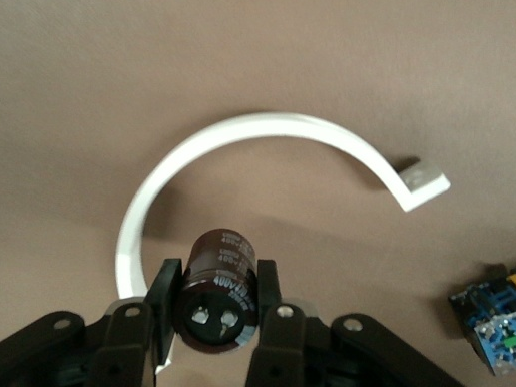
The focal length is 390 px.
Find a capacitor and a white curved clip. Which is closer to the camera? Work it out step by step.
Capacitor: at (217, 286), depth ≈ 13.3 cm
White curved clip: at (260, 125), depth ≈ 18.4 cm
Depths: 13.3 < 18.4
Closer: capacitor
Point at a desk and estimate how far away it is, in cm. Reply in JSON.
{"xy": [239, 6], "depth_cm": 19.1}
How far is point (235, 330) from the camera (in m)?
0.135
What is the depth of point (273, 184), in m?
0.211
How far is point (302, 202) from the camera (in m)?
0.214
